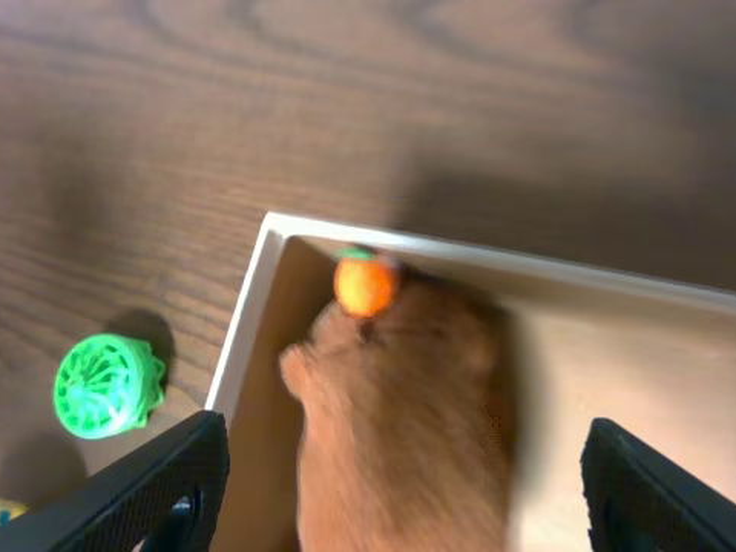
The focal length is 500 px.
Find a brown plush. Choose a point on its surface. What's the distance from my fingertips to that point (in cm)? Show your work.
Where the fingertips would meet: pixel (397, 456), depth ~ 9.5 cm
Brown plush: pixel (400, 462), depth ~ 14.3 cm
Forward = object depth - fingertip depth = 14.3 - 9.5 = 4.8 cm
Right of the fingertips ~ 0.1 cm
Down from the fingertips ~ 1.9 cm
Total distance = sqrt(forward**2 + right**2 + down**2) = sqrt(4.8**2 + 0.1**2 + 1.9**2) = 5.2 cm
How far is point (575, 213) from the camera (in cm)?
23.9
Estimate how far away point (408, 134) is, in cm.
26.8
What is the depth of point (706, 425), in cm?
20.6
